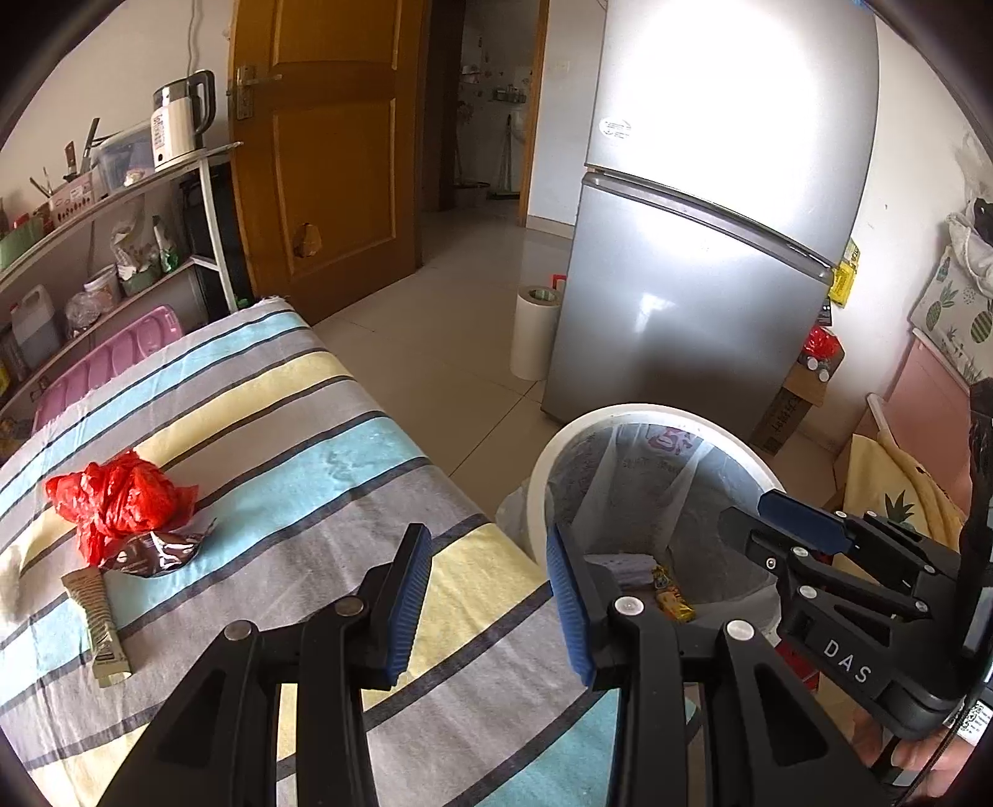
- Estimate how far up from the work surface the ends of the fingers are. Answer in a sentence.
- I'd estimate 5.4 centimetres.
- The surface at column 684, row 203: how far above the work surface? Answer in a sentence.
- Its height is 11.6 centimetres.
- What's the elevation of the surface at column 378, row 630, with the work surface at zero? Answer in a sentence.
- Its height is 9.0 centimetres.
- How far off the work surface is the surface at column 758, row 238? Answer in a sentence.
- It's 10.9 centimetres up.
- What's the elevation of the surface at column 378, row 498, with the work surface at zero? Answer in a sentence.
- Its height is 0.0 centimetres.
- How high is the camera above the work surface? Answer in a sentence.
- The camera is at 17.1 centimetres.
